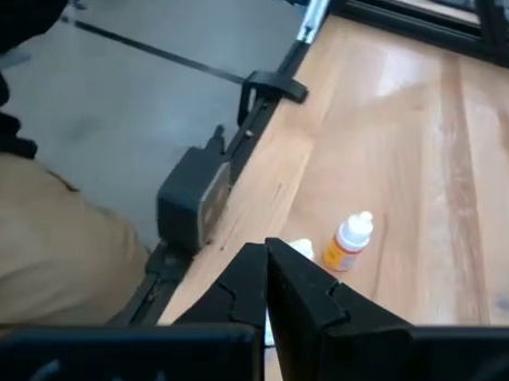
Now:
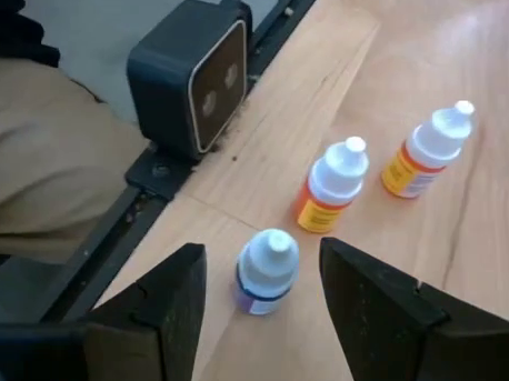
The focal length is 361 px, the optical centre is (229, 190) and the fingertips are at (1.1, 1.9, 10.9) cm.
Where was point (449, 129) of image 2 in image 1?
[359, 229]
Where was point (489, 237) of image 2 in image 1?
[395, 294]
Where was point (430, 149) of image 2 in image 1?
[350, 240]
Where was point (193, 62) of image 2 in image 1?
[201, 194]
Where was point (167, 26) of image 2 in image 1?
[180, 169]
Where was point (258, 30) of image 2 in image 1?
[229, 149]
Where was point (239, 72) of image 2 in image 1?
[224, 191]
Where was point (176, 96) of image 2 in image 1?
[190, 215]
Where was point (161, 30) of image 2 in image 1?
[178, 173]
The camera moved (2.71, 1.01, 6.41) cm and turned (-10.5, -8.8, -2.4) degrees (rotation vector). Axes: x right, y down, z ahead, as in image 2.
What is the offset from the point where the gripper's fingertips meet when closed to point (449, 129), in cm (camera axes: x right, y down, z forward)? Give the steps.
Same point in image 1: (359, 229)
Lens distortion: small
With the camera's turn undone = (359, 229) rotated by (10.5, 8.8, 2.4) degrees = (425, 170)
Parallax in y = 170 - 129 = 41 px
Pixels from centre = 170 - 190 = -20 px
Depth = (focal length * move down - pixels from centre * move ahead) / parallax = (361 * 1.01 - (-20) * 6.41) / 41 = (364.61 - (-128.2)) / 41 = 492.81 / 41 = 12.0 cm
Right of the camera = (x - centre x) * depth / focal length = (449 - 229) * 12.0 / 361 = 7.3 cm
Down from the camera = (y - centre y) * depth / focal length = (129 - 190) * 12.0 / 361 = -2.0 cm
Offset = (right, down, depth) - fingertips = (7.3, -2.0, 12.0) - (1.1, 1.9, 10.9) = (6.2, -3.9, 1.1) cm
Between the fingers? no
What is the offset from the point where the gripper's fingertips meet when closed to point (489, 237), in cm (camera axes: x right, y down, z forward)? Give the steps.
Same point in image 1: (395, 294)
Lens distortion: small
With the camera's turn undone = (395, 294) rotated by (10.5, 8.8, 2.4) degrees = (456, 239)
Parallax in x = 456 - 489 = -33 px
Pixels from centre = 456 - 229 = 227 px
Depth = (focal length * move right - pixels from centre * move ahead) / parallax = (361 * 2.71 - 227 * 6.41) / (-33) = (978.31 - 1455.07) / (-33) = -476.76 / (-33) = 14.4 cm
Right of the camera: about 10.6 cm
Down from the camera: about 1.9 cm
Offset = (right, down, depth) - fingertips = (10.6, 1.9, 14.4) - (1.1, 1.9, 10.9) = (9.5, 0.0, 3.5) cm
Between the fingers? no
